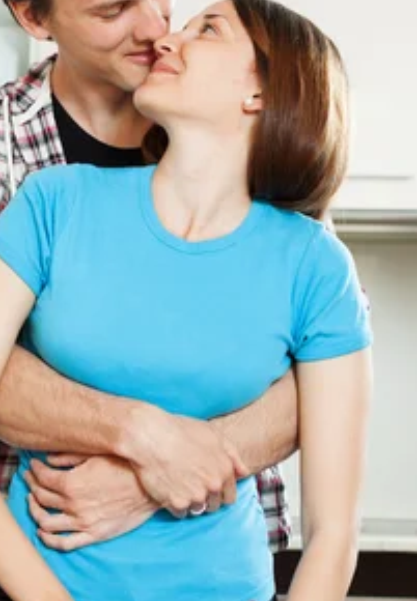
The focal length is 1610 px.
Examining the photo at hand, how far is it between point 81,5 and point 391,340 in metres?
2.17

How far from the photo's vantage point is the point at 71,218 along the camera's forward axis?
1601 millimetres

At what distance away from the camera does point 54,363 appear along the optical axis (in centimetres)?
163

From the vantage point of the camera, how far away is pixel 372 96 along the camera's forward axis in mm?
3494

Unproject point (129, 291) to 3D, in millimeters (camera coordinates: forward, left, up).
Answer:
(1571, 77, 9)

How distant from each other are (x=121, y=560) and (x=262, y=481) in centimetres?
35

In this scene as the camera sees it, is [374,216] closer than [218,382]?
No

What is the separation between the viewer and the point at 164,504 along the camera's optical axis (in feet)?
5.25

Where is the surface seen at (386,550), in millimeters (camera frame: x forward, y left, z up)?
(3252, -361, -505)

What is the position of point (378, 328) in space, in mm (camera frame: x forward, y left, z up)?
(3852, -404, -67)

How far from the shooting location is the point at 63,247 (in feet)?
5.19

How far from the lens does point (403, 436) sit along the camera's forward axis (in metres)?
3.84

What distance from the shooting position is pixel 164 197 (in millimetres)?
1644

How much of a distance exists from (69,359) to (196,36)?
0.37 meters

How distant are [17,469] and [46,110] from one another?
1.43 ft

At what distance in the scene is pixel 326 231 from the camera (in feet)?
5.53

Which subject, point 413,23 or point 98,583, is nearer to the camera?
point 98,583

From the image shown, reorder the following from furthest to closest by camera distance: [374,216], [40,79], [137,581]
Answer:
1. [374,216]
2. [40,79]
3. [137,581]

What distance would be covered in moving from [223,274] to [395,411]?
2.30 meters

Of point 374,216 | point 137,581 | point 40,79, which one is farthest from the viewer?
point 374,216

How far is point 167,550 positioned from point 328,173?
415mm

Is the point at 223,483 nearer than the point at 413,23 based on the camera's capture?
Yes

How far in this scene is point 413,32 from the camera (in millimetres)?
3501
